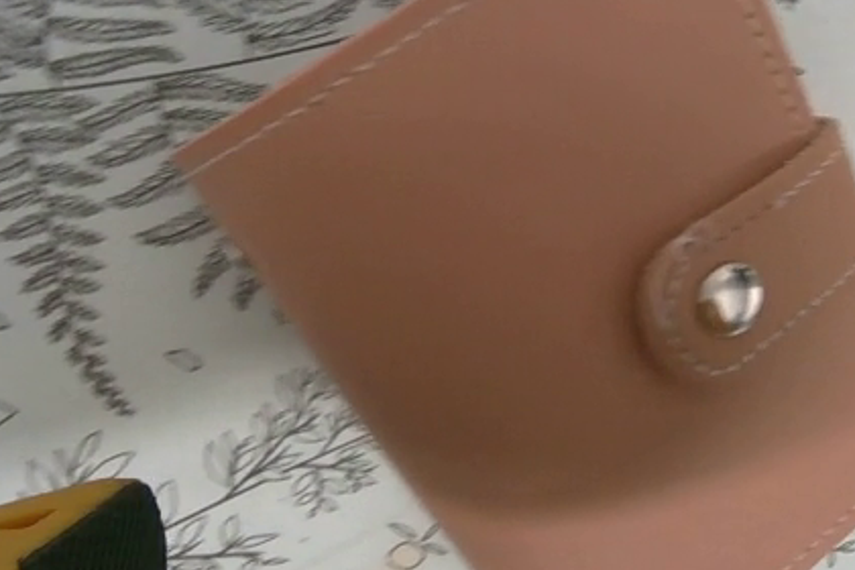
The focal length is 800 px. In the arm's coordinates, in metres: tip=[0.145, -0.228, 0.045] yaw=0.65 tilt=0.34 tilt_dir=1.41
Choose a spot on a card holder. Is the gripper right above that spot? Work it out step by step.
Card holder: at (577, 298)
Going straight down, the gripper lands at: (512, 447)
Offset right in the image ≈ 0.009 m
Offset up in the image ≈ 0.021 m
Image right, in the arm's axes = (cos(yaw), sin(yaw)) = (cos(0.65), sin(0.65)) = (0.796, 0.605)
Image up, in the arm's axes = (-sin(yaw), cos(yaw)) = (-0.605, 0.796)
Move = offset right × image right + offset up × image up = 0.009 × (0.796, 0.605) + 0.021 × (-0.605, 0.796) = (-0.006, 0.022) m
New position = tip + move = (0.145, -0.228) + (-0.006, 0.022) = (0.139, -0.206) m
Length of the move = √((-0.006)² + 0.022²) = 0.023 m
Lined up (within 0.02 m)? 0.023 ≥ 0.02, so no
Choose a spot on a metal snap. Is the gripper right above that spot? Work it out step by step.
Metal snap: at (727, 300)
Going straight down, the gripper lands at: (512, 447)
Offset right in the image ≈ 0.028 m
Offset up in the image ≈ 0.020 m
Image right, in the arm's axes = (cos(yaw), sin(yaw)) = (cos(0.65), sin(0.65)) = (0.796, 0.605)
Image up, in the arm's axes = (-sin(yaw), cos(yaw)) = (-0.605, 0.796)
Move = offset right × image right + offset up × image up = 0.028 × (0.796, 0.605) + 0.020 × (-0.605, 0.796) = (0.010, 0.033) m
New position = tip + move = (0.145, -0.228) + (0.010, 0.033) = (0.155, -0.195) m
Length of the move = √(0.010² + 0.033²) = 0.034 m
Lined up (within 0.02 m)? 0.034 ≥ 0.02, so no
